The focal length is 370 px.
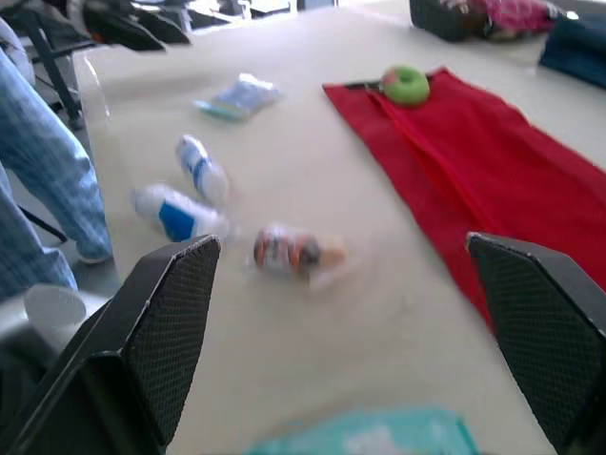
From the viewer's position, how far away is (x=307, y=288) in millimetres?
260

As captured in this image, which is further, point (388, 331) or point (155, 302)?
point (388, 331)

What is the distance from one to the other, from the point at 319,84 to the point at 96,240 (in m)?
0.909

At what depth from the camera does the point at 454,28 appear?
61.4cm

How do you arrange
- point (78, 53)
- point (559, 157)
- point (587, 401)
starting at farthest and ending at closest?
1. point (78, 53)
2. point (559, 157)
3. point (587, 401)

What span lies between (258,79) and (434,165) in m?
0.325

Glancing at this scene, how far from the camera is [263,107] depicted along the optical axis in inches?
19.19

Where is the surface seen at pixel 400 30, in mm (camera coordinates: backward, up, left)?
(-734, 390, -193)

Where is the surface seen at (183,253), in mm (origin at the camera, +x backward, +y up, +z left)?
(-81, -5, 26)

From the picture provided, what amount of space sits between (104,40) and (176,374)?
1.721 ft

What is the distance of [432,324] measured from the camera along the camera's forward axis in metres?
0.235

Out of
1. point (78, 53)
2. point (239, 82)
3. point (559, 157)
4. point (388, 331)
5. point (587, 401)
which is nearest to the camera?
point (587, 401)

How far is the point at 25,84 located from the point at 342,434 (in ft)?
3.158

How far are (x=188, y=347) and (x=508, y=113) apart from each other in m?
0.469

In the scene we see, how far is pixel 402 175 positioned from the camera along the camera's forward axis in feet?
1.159

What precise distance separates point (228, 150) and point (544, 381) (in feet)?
1.252

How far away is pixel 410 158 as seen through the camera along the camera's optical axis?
372 millimetres

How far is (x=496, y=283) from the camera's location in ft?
0.290

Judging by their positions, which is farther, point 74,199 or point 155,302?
point 74,199

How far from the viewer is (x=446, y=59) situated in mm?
596

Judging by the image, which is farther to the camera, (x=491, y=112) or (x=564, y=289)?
(x=491, y=112)

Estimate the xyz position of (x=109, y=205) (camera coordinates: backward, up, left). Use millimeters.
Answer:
(-348, 21, 181)

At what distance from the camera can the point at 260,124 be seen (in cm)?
45.3
